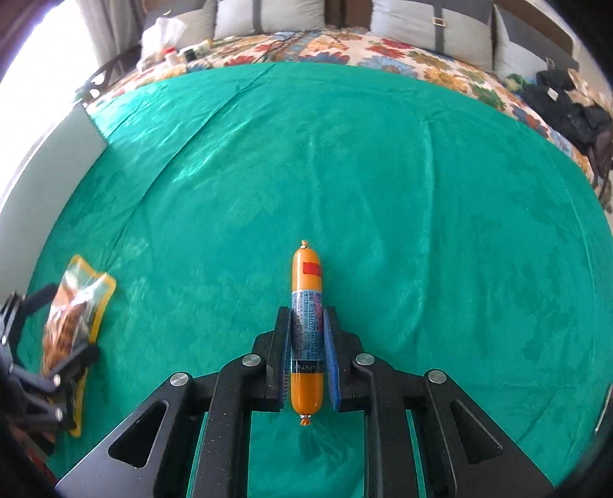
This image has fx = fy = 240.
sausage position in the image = (307, 307)
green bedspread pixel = (422, 192)
